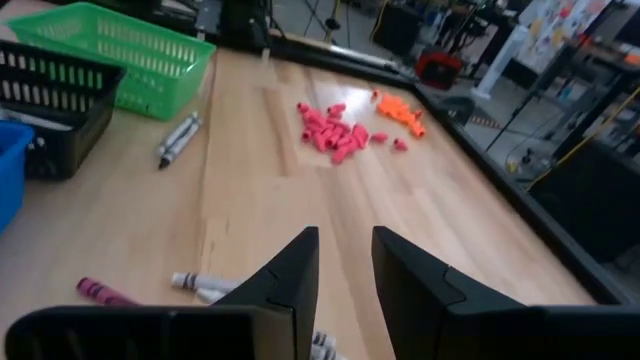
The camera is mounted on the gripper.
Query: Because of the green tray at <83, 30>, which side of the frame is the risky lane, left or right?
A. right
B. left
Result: B
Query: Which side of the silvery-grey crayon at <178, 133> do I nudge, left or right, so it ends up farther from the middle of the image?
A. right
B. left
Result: A
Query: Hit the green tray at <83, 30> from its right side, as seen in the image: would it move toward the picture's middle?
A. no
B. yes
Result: A
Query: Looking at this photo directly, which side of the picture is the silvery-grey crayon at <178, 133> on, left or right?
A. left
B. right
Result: A
